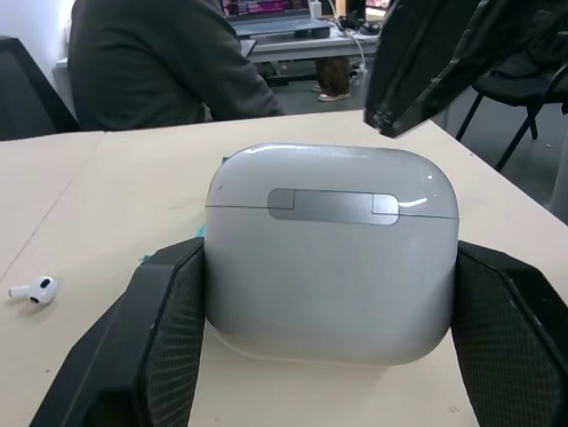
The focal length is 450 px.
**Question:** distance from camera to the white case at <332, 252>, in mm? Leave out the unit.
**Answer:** 86

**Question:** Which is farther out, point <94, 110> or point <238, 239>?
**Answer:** point <94, 110>

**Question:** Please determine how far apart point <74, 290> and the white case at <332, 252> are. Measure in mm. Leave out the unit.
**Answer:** 262

